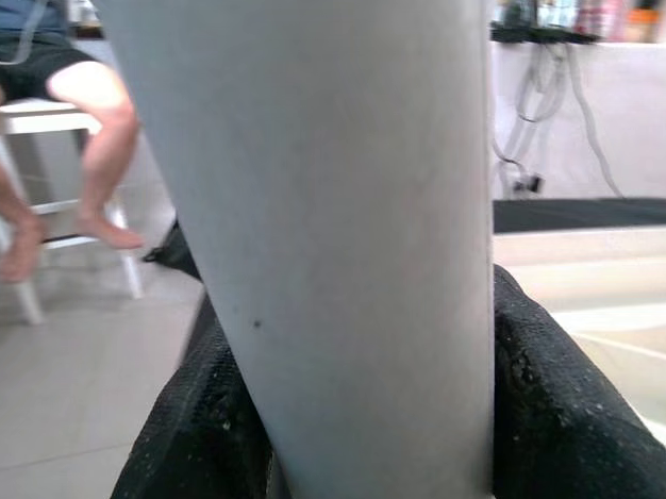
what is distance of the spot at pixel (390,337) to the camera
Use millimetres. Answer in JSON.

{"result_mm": 53}

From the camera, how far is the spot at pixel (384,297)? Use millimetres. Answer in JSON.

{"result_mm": 53}

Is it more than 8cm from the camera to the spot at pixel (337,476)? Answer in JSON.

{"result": false}

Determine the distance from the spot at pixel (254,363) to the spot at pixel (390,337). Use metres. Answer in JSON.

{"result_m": 0.019}

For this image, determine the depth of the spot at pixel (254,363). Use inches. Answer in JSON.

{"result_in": 2.3}

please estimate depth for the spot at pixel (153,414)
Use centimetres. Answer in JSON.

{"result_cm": 6.2}

